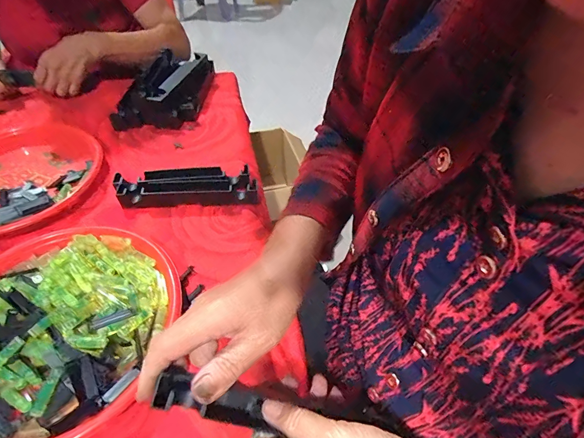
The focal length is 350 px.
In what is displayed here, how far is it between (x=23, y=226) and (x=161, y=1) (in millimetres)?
696

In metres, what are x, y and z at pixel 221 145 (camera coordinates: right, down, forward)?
(-0.122, -0.126, 0.604)

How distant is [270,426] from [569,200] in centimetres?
23.4

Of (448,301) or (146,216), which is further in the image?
(146,216)

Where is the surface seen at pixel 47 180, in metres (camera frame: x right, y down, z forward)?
(-0.376, -0.060, 0.515)

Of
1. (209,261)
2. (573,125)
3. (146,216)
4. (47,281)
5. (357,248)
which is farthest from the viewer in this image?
(146,216)

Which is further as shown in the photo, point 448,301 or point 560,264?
point 448,301

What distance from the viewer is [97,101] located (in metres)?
0.756

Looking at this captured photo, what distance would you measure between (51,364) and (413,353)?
0.326 meters

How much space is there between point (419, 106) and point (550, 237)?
91 millimetres

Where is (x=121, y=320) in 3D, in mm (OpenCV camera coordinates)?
(-175, 105, 346)

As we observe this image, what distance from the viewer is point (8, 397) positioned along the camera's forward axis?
0.971ft

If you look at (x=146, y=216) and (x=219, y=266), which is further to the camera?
(x=146, y=216)

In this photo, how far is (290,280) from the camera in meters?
0.267

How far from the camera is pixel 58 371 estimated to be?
1.017 feet

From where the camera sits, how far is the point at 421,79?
0.645 feet

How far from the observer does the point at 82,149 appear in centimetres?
59.8

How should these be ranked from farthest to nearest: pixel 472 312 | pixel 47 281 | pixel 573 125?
pixel 47 281 → pixel 472 312 → pixel 573 125

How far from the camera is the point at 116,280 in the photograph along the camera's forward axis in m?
0.377

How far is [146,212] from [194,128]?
0.698 ft

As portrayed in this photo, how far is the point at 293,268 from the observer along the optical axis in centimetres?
27.3

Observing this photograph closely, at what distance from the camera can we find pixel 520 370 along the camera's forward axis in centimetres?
18.4

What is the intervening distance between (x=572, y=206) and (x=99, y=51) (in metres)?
0.821
